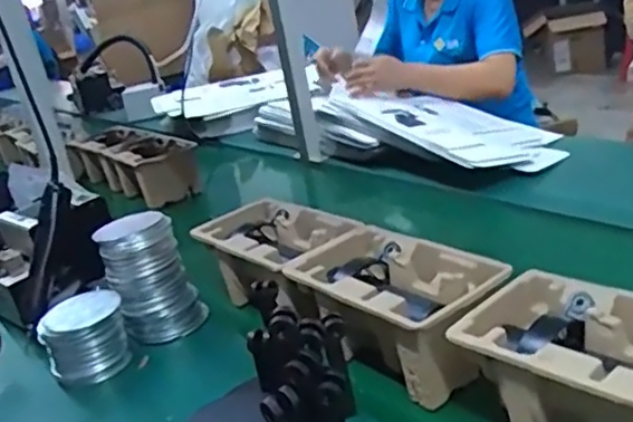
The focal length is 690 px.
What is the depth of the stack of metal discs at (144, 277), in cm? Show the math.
Edge pixels: (124, 216), (175, 340)
Physical size ≈ 18.0 cm
Size in the image = √((175 − 124)² + (340 − 216)²) = 134 px
Distance from the camera = focal length × physical size / size in the image = 690 × 18.0 / 134 = 92.7 cm
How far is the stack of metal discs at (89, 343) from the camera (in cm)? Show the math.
Edge pixels: (76, 295), (94, 384)
Physical size ≈ 11.5 cm
Size in the image = √((94 − 76)² + (384 − 295)²) = 91 px
Distance from the camera = focal length × physical size / size in the image = 690 × 11.5 / 91 = 87.2 cm
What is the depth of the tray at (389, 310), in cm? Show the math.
Edge pixels: (283, 273), (511, 268)
Physical size ≈ 25.5 cm
Size in the image = √((511 − 283)² + (273 − 268)²) = 228 px
Distance from the camera = focal length × physical size / size in the image = 690 × 25.5 / 228 = 77.2 cm
